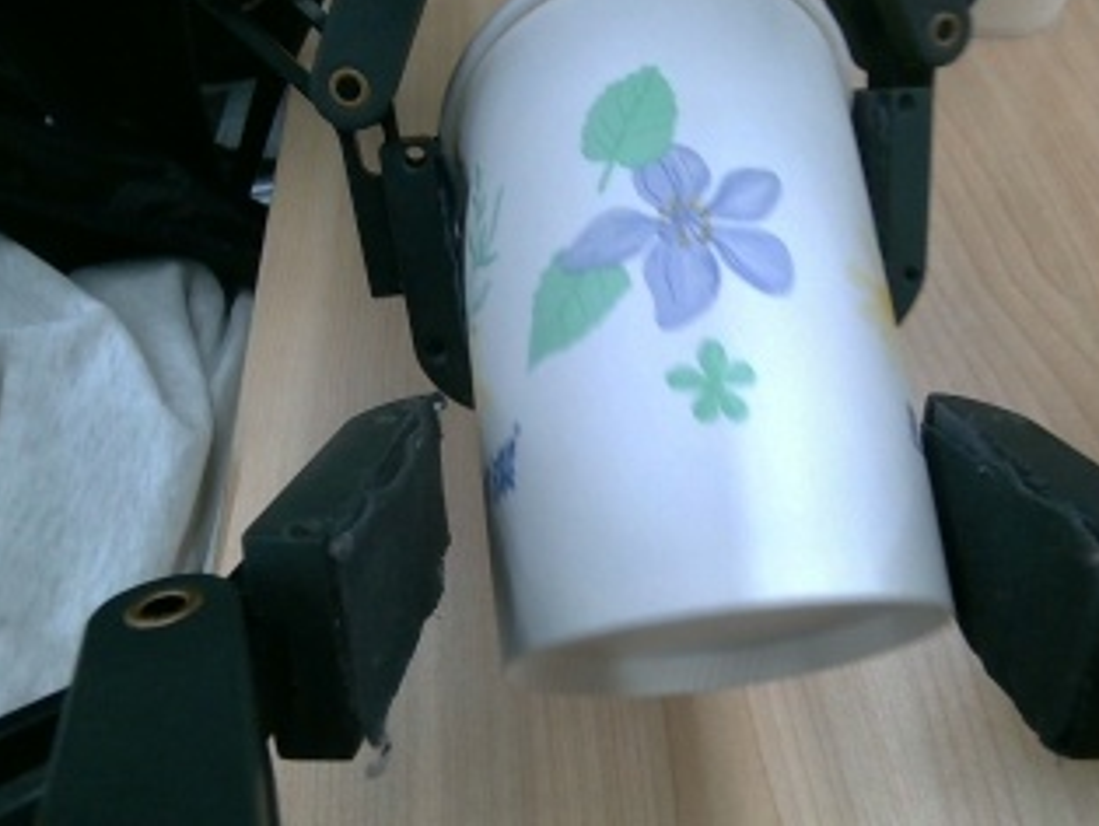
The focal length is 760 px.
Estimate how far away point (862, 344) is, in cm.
7.9
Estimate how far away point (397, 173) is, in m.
0.089
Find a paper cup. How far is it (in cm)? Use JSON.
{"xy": [708, 502], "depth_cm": 6.9}
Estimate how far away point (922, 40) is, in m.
0.113
